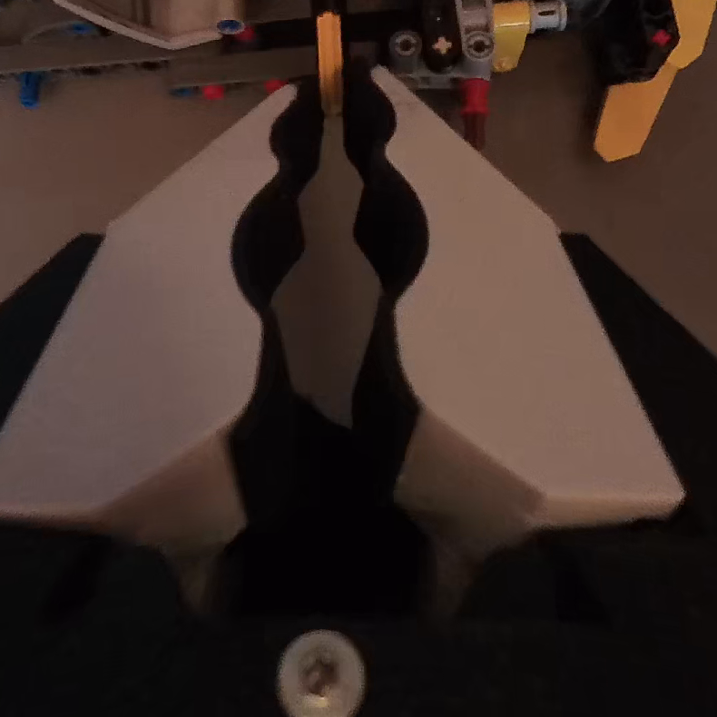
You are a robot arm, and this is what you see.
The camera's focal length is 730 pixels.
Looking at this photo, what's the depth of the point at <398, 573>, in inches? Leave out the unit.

6.8

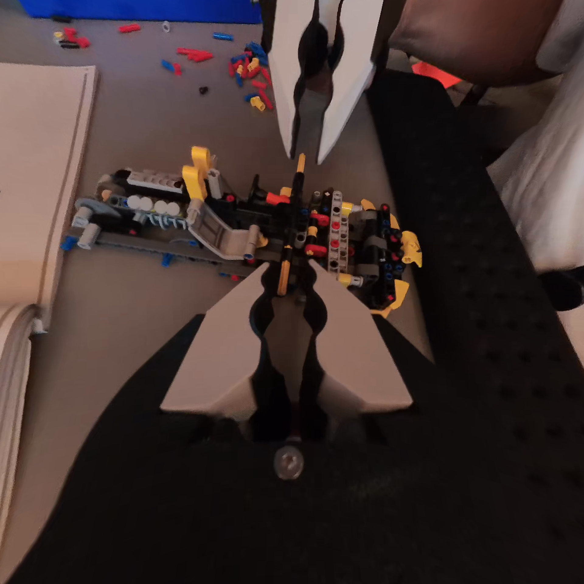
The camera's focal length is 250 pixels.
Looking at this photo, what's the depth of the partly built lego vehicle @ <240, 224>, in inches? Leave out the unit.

6.6

